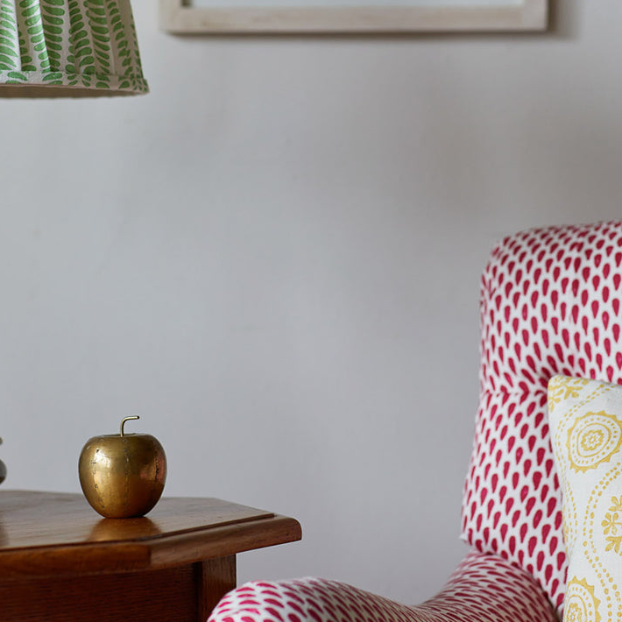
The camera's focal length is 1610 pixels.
The range from the camera to the brass apple ornament seen at (123, 473) is 1.44 m.
The range from the camera to pixel (501, 544) is 1.62 m.
The range from the camera to pixel (327, 9) is 1.90 m.
The range from the camera to pixel (583, 481) is 1.43 m.
The range from the camera to pixel (11, 584) is 1.34 m.
Measured in 3D, the distance from pixel (327, 9) to the brass apple ornament seen at (123, 473) is 0.72 m.
